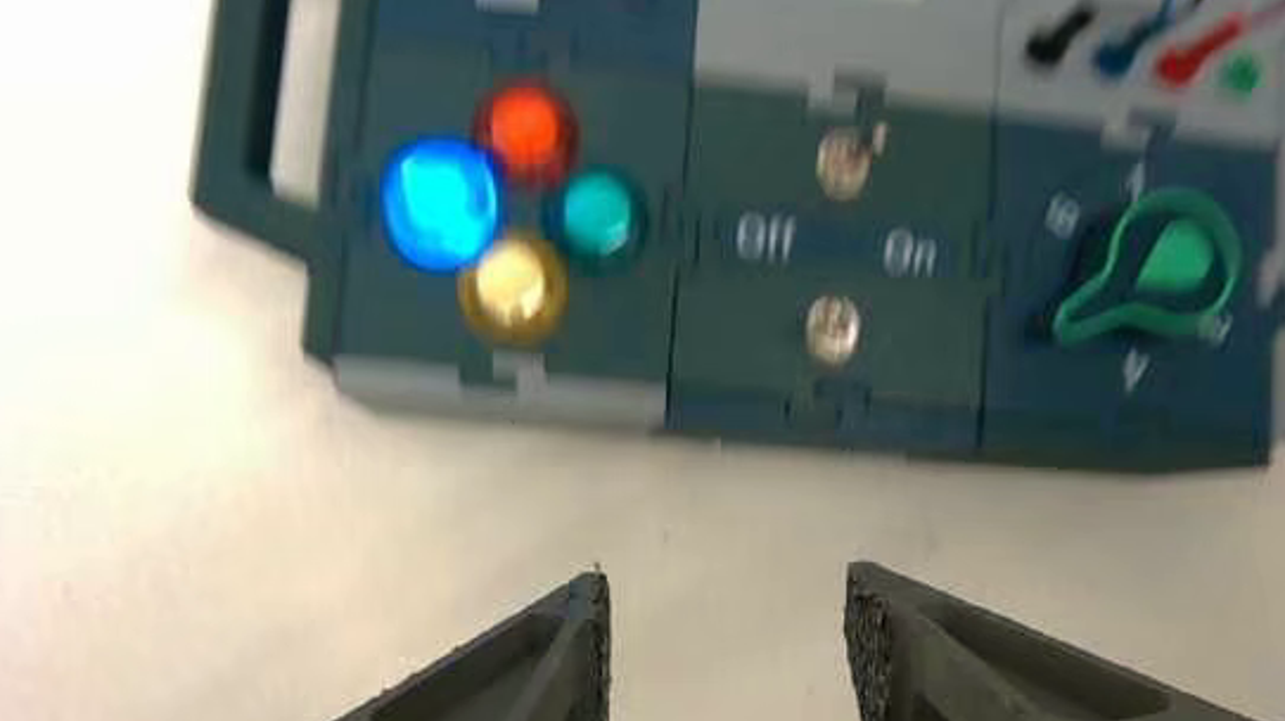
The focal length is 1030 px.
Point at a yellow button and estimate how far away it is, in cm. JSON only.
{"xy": [510, 290], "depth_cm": 30.3}
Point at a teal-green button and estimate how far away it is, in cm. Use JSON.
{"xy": [598, 214], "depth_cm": 30.7}
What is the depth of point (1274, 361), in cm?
33.6
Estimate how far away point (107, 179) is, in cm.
38.5
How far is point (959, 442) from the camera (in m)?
0.32
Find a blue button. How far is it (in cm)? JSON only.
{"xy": [439, 205], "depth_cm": 30.3}
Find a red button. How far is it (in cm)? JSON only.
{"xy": [525, 131], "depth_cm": 30.6}
